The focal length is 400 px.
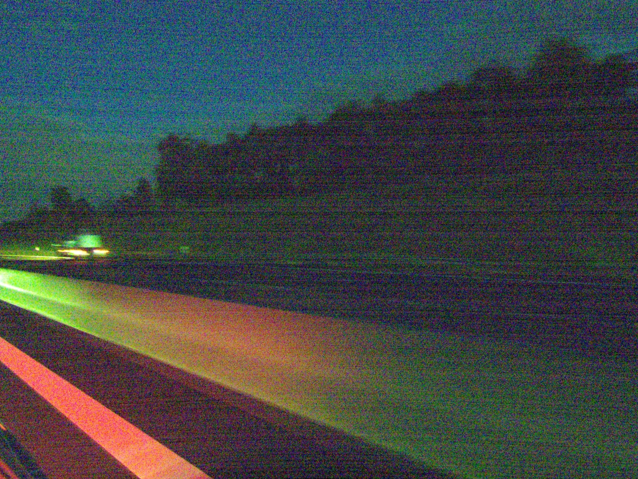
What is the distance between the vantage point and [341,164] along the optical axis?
71225mm

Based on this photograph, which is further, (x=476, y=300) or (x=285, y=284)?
(x=285, y=284)

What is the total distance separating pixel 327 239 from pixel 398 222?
20.6 feet

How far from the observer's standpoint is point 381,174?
208ft

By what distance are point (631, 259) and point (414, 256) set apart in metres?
9.99

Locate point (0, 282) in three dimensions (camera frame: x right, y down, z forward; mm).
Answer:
(-9403, 1218, 11715)

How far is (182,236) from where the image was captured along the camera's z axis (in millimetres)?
51613

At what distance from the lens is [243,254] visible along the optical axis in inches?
1504

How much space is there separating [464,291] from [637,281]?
25.3ft

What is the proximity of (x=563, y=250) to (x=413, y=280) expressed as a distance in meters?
10.1

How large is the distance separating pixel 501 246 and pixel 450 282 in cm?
984

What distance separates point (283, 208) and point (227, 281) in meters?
30.3

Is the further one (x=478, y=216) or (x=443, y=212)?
(x=443, y=212)

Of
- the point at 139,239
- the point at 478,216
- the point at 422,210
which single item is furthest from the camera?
the point at 139,239

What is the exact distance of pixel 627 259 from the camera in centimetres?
1853

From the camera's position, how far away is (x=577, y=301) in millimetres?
9997

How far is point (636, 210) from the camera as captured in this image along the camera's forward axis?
21.3 meters

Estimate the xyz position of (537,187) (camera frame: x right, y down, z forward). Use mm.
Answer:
(15191, -3495, 27730)

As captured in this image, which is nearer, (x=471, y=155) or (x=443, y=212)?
(x=443, y=212)

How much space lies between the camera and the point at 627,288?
40.8ft

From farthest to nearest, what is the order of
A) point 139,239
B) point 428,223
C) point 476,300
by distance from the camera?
point 139,239
point 428,223
point 476,300

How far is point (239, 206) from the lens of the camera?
204 feet

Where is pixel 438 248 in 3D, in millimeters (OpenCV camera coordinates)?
(7663, 538, 25616)
